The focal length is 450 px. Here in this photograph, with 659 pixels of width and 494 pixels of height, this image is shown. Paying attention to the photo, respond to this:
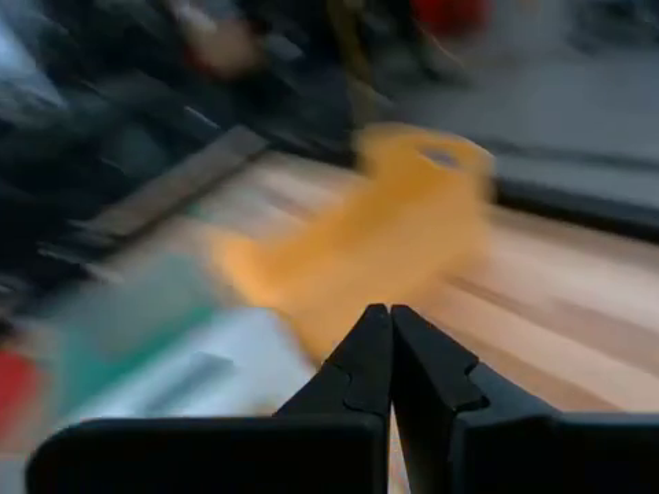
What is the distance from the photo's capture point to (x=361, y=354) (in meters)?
0.076

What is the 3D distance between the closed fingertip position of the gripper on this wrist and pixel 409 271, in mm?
219

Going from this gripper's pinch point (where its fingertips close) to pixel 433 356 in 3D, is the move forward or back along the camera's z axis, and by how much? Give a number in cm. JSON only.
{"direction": "back", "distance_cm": 3.3}

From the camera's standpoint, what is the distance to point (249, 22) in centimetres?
216.3

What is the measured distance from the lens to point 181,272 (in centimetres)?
51.4

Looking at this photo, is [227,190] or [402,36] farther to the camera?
[402,36]

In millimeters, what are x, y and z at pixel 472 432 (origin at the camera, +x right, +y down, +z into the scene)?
(17, 23, 53)

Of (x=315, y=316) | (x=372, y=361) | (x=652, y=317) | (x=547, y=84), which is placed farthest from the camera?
(x=547, y=84)

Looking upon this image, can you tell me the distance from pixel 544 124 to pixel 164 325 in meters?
2.113

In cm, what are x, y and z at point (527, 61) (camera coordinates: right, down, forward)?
(123.5, -115.6, 269.2)

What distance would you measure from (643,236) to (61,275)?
674 mm

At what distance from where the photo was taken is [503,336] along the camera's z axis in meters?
0.281

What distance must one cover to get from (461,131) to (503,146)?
12.88 inches

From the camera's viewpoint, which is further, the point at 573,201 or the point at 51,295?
the point at 51,295

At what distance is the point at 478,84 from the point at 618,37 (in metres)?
0.812

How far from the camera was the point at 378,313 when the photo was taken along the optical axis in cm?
9.7

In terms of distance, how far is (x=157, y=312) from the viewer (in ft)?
1.490

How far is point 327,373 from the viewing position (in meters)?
0.069

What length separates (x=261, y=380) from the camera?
277 millimetres

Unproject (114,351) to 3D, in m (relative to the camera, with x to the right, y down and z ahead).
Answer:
(-0.205, 0.101, 0.435)

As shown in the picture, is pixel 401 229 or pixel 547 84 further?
pixel 547 84

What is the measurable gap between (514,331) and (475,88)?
2.728m

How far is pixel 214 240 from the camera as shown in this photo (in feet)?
1.799

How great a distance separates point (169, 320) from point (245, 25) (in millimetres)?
2075

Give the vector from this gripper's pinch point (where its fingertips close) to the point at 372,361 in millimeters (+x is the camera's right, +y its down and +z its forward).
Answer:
(-9, 1, -35)

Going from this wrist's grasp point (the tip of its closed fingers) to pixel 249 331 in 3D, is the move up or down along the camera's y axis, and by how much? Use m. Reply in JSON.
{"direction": "down", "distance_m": 0.032}

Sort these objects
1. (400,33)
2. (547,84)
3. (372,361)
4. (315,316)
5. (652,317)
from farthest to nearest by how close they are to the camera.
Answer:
(400,33) > (547,84) > (315,316) > (652,317) > (372,361)
